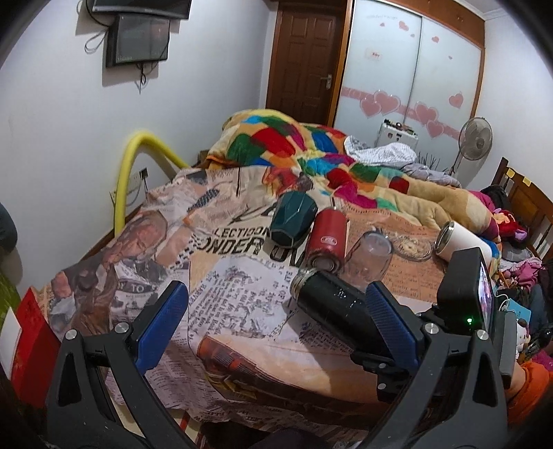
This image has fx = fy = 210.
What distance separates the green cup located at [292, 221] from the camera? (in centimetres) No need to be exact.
34 centimetres
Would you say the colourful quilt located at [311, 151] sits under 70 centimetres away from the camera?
no
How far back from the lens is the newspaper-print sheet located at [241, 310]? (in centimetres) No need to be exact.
27 centimetres
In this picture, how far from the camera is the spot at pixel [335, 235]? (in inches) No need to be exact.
12 inches
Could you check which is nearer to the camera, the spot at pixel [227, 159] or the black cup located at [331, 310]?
the black cup located at [331, 310]
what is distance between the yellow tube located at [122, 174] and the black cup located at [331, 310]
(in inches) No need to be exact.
46 inches
